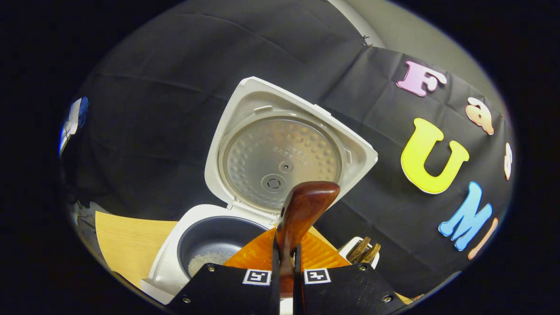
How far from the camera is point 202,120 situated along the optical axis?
0.563 m

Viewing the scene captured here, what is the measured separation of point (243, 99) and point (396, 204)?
722 mm

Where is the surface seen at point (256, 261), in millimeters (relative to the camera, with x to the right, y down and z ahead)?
(-17, 78, 77)

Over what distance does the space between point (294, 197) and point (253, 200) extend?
0.652 feet

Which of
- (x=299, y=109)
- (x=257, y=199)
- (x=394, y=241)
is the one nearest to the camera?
(x=299, y=109)

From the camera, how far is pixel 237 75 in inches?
20.63

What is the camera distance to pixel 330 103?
0.803m

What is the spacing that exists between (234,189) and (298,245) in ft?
0.576

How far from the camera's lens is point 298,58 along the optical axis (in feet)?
1.979

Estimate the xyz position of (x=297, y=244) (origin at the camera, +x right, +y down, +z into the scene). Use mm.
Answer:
(13, 72, 94)

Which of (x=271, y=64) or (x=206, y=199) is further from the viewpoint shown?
(x=206, y=199)

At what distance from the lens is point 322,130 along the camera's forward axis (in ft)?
0.616

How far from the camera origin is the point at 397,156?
53.9 centimetres

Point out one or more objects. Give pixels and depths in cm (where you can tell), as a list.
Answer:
- tabletop (123, 237)
- open rice cooker (204, 243)
- wooden spoon (297, 218): 8.2 cm

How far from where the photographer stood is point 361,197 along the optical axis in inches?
23.73

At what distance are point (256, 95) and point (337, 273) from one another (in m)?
0.199

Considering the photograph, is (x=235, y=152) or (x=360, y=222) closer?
(x=235, y=152)

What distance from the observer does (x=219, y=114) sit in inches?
23.20
